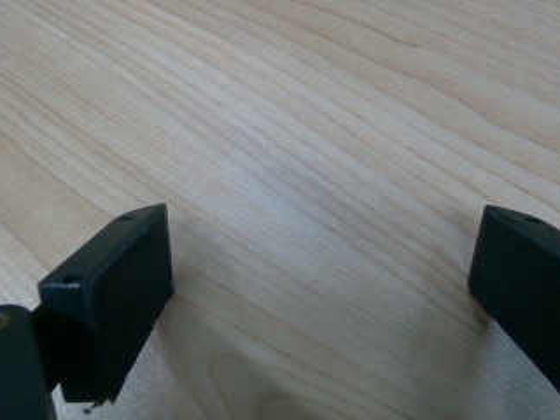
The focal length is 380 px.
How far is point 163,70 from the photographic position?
0.456 ft

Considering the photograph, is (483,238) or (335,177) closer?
(483,238)

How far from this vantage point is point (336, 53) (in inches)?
5.60

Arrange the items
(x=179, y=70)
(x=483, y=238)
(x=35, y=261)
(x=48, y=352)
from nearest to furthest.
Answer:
(x=48, y=352) < (x=483, y=238) < (x=35, y=261) < (x=179, y=70)

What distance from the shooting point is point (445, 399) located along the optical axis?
88 millimetres

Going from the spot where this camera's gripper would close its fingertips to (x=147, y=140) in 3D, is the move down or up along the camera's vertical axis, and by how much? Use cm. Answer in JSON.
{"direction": "up", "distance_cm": 2.9}

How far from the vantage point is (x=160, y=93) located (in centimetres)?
13.4

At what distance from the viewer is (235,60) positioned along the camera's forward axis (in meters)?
0.141

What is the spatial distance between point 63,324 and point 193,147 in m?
0.073

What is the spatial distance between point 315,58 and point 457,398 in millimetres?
117

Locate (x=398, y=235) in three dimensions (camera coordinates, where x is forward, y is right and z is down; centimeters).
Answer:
(10.8, 3.3, 0.7)

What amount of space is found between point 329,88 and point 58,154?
93mm

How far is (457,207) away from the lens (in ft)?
0.366

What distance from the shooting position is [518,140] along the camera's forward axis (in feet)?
0.401

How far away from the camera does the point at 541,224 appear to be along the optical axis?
2.99 inches

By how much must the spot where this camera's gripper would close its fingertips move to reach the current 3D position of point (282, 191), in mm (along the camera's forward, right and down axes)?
(2, -9, -12)

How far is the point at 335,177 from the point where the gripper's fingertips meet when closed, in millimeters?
18

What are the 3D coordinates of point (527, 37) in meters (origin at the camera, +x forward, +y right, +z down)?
(0.145, 0.096, -0.067)

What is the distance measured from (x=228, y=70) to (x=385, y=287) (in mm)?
94

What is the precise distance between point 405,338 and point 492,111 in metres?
0.085

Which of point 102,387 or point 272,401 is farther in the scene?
point 272,401

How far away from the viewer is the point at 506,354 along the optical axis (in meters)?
0.092

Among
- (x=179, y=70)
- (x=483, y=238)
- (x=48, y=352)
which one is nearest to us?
(x=48, y=352)

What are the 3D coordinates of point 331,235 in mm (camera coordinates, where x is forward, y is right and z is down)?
(108, 15, 7)

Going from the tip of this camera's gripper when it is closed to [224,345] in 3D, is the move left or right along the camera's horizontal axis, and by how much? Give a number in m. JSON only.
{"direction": "left", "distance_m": 0.023}

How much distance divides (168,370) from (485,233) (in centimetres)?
8.0

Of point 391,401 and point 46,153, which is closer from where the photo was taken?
point 391,401
